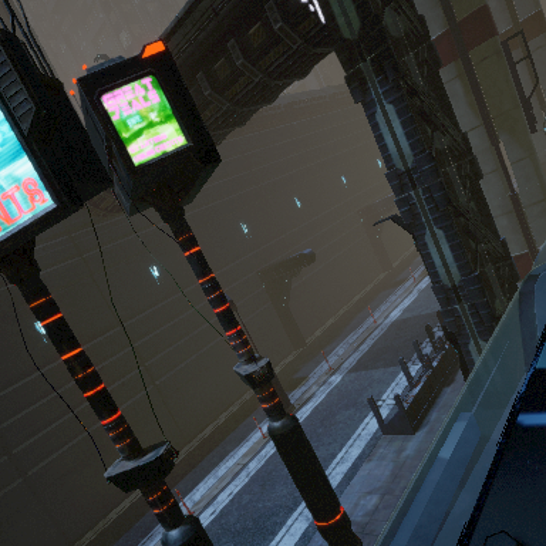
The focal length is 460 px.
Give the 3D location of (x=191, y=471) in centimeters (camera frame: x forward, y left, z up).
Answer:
(1623, 311, -756)

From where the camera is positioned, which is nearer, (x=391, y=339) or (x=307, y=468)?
(x=307, y=468)

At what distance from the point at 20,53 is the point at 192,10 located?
28.1ft

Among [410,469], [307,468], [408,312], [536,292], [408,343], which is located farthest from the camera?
[408,312]

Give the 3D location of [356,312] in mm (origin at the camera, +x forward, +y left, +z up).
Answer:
(27286, -4905, -2504)

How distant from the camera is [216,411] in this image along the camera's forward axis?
20732 mm

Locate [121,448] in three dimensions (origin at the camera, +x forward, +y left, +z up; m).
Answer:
(5.25, 1.86, -2.16)

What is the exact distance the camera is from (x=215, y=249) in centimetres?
2359

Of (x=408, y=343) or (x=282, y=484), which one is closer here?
(x=282, y=484)

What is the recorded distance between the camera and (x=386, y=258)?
112ft

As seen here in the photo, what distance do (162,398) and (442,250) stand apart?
13.2 metres

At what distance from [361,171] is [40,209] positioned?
1337 inches

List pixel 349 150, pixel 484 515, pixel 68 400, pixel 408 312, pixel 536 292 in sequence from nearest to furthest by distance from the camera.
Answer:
1. pixel 484 515
2. pixel 536 292
3. pixel 68 400
4. pixel 408 312
5. pixel 349 150

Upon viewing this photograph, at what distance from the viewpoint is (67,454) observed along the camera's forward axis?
50.5 feet

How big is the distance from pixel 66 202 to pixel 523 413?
13.4ft

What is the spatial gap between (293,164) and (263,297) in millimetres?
9758

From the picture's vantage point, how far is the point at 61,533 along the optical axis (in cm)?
1480

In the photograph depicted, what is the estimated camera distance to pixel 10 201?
14.3ft

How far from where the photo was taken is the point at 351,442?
43.5 ft

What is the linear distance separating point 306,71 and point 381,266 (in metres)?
22.1

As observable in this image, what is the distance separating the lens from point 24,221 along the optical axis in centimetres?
435

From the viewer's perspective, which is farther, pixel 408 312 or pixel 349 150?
pixel 349 150

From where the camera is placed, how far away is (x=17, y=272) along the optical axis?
499 centimetres
